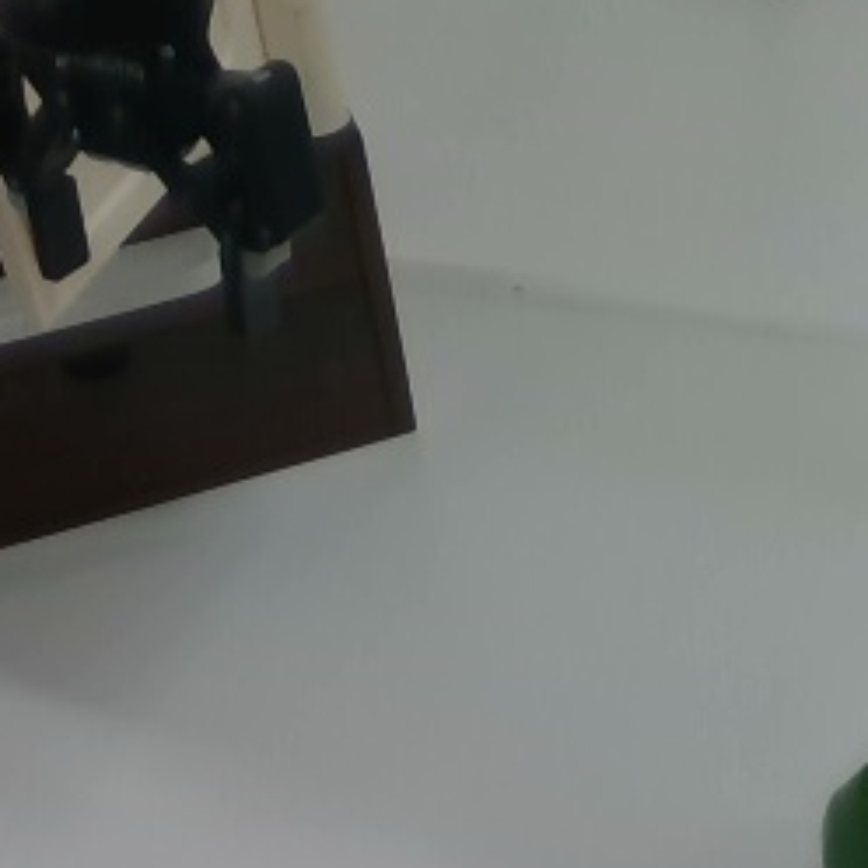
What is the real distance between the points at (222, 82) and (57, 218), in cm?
12.1
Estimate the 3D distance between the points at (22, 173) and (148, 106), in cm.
7.8
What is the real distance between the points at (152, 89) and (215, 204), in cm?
4.6
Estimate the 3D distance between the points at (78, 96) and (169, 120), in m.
0.038
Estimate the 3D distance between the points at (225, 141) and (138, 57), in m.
0.047
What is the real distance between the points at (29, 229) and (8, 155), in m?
0.031
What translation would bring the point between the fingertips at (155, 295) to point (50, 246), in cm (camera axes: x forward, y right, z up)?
0.7, -4.2, 1.9
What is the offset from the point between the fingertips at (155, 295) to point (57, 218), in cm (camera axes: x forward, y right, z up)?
0.6, -3.9, 3.0
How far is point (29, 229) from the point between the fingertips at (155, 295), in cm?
5.8
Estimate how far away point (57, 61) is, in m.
0.760
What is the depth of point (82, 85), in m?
0.759
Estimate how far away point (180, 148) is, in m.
0.757
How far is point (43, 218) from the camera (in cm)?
81.1
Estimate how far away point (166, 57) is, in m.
0.734
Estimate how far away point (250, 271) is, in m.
0.768
